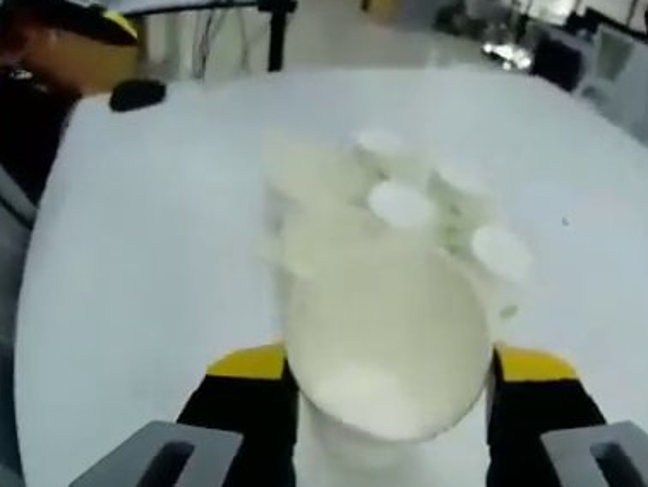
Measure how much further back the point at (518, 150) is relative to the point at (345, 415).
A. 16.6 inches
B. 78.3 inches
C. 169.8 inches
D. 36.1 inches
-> A
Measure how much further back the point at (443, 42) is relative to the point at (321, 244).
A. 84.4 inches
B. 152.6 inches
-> B
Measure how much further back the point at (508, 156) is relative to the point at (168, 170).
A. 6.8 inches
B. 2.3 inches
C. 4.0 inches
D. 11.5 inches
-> C
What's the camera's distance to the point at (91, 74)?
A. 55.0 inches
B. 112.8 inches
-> A
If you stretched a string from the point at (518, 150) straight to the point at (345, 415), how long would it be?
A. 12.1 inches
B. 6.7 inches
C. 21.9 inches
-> C
